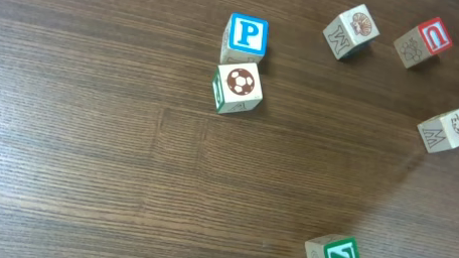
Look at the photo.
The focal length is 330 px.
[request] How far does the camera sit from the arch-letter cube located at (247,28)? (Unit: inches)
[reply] 9.9 inches.
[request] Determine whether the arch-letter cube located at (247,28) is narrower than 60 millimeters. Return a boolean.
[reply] True
